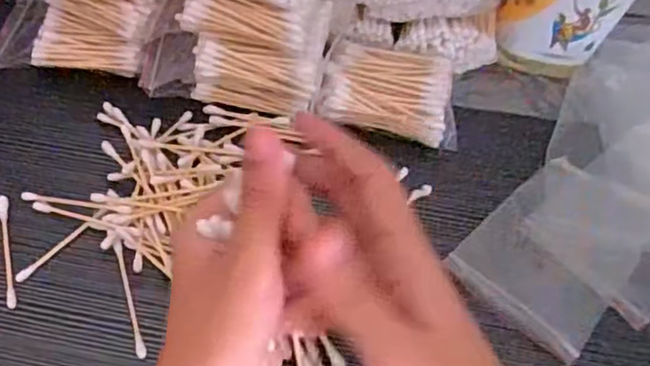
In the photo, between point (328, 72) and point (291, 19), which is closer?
point (291, 19)

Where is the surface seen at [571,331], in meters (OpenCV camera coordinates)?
(0.120, 0.076, 0.358)

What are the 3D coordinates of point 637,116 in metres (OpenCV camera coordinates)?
(0.183, -0.040, 0.444)

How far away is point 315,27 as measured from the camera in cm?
37.3

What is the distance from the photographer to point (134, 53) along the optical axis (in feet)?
1.244

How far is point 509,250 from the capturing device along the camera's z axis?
0.377 m

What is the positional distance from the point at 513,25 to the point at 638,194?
4.99 inches

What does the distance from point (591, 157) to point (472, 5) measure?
11.6cm

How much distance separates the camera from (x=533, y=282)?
0.369 meters

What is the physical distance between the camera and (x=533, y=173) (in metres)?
0.413

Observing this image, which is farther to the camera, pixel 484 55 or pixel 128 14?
pixel 484 55

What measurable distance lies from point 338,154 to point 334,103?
0.127 meters

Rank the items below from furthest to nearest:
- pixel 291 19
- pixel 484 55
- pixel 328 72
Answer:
pixel 484 55 > pixel 328 72 > pixel 291 19

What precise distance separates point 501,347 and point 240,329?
0.178m

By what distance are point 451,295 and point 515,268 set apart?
0.431 ft

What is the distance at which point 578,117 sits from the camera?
436 mm

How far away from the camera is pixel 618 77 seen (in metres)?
0.454

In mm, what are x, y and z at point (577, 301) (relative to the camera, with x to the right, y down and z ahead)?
(126, 63, 369)

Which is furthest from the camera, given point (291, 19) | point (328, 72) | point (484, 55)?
point (484, 55)

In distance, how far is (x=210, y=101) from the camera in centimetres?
39.5

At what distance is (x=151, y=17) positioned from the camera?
36.4cm

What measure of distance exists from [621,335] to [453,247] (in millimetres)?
94
